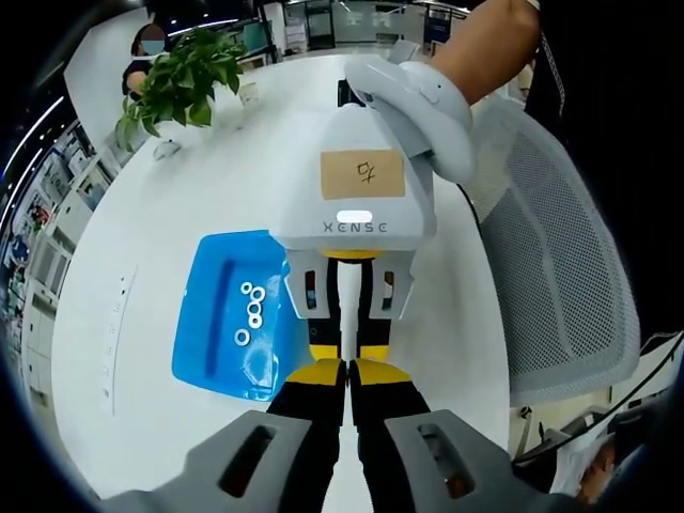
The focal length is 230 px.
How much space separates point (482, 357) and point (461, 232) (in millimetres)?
166

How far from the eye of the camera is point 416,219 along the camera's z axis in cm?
6.7

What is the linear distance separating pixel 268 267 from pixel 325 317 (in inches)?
5.61

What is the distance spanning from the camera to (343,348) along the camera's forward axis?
0.216 meters

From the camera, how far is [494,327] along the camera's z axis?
0.213 metres

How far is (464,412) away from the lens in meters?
0.169

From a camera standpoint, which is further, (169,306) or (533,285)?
(169,306)

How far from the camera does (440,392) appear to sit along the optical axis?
0.184 metres

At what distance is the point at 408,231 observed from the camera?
6.7 centimetres

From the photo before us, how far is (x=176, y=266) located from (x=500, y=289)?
0.488 meters

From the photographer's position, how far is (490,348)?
20.1 centimetres

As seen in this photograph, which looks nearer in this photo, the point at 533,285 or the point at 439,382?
the point at 439,382

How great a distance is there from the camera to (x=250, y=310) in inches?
9.36

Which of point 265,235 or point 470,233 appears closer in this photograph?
point 265,235

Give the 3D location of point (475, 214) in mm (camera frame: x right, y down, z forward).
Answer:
(190, -64, 296)

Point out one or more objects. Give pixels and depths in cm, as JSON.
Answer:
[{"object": "blue container", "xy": [215, 354], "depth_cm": 20.9}]

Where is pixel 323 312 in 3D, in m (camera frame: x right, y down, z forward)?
(-0.016, 0.038, 0.150)

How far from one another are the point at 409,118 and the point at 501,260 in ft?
1.024
